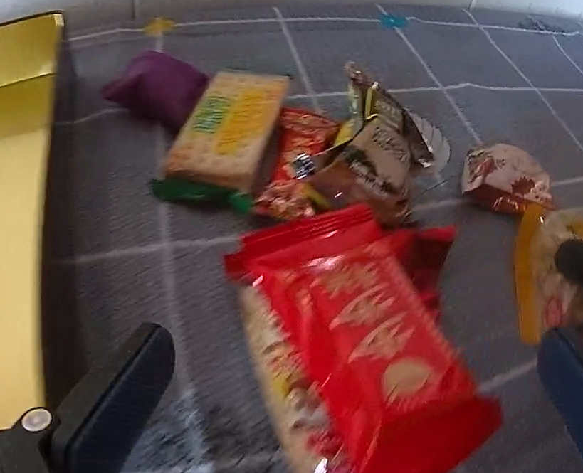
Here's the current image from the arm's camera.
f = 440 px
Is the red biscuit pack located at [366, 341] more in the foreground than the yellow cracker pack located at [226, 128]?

Yep

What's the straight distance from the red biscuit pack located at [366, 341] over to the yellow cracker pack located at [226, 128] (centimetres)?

The 3D distance between the red biscuit pack located at [366, 341] and the yellow cracker pack located at [226, 128] comes to 14.2 cm.

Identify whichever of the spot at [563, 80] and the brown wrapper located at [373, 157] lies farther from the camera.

Between the spot at [563, 80] and the brown wrapper located at [373, 157], the one lying at greater depth is the spot at [563, 80].

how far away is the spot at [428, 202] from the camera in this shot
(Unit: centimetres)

The scene depth at the spot at [428, 202] is 24.2 cm.

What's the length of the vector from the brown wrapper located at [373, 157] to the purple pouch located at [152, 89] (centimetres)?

The actual distance between the brown wrapper located at [373, 157] and the purple pouch located at [152, 89] is close to 13.5 cm.

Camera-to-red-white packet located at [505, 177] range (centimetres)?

The distance from the camera to the red-white packet located at [505, 177] is 23.0 cm.

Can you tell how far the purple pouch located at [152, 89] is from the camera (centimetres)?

The estimated depth of the purple pouch located at [152, 89] from the camera is 24.0 cm.

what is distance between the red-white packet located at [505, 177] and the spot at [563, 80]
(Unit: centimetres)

Between the red-white packet located at [505, 177] and the spot at [563, 80], the distance is 21.4 cm.

